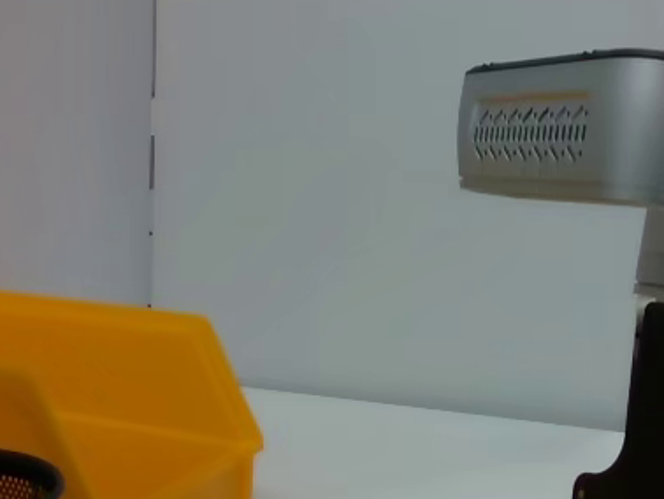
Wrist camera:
Input: Can you tell how far the surface at column 123, row 447 is from the camera? Give it in meters. Digits only.
Output: 0.537
Input: Let me know the depth of the bin seen at column 120, row 452. Give it in meters. Digits only.
Output: 0.537
Input: How much distance separates the camera from the surface at column 403, row 306? Give it in meters. Digits only.
Output: 0.849
Input: Where along the depth axis is the surface at column 540, row 253, counting from the camera? Give it in meters. Digits only.
Output: 0.813
Input: Could you check which is nearer to the camera, the surface at column 360, row 491 or the surface at column 640, row 410?
Output: surface at column 640, row 410
Input: camera to the surface at column 32, row 111 distance pls
Give it in meters. Digits only.
Output: 0.716
